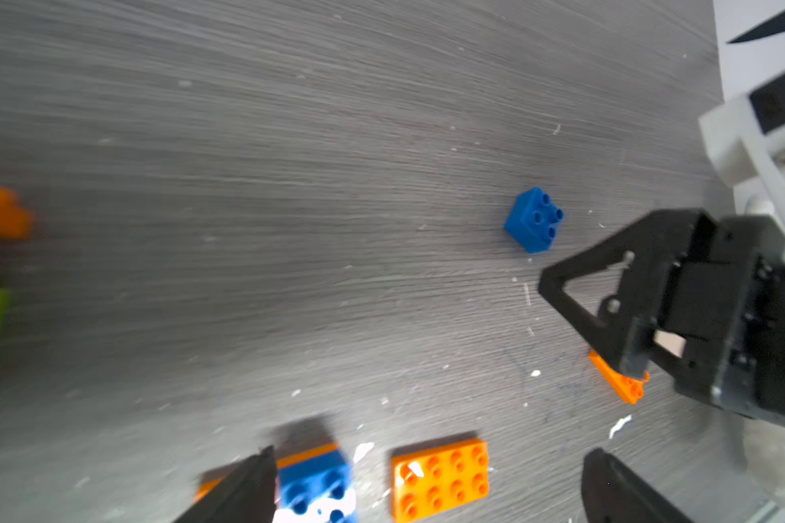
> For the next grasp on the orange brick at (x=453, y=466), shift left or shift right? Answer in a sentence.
The orange brick at (x=453, y=466) is positioned to the gripper's right.
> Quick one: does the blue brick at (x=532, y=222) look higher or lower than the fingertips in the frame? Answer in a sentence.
The blue brick at (x=532, y=222) is higher in the frame.
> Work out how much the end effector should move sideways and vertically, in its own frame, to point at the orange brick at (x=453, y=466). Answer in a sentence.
In the gripper's frame, pointing the fingers straight at the orange brick at (x=453, y=466) calls for a shift of 2cm to the right and 9cm down.
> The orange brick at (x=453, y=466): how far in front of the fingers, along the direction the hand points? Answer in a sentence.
Only counting the approach direction, the orange brick at (x=453, y=466) is forward of the fingertip plane by 7cm.
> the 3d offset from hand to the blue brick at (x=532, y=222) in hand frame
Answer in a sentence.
The move that takes the tool tip to the blue brick at (x=532, y=222), in its own frame, is 8cm to the right, 2cm up and 16cm forward.
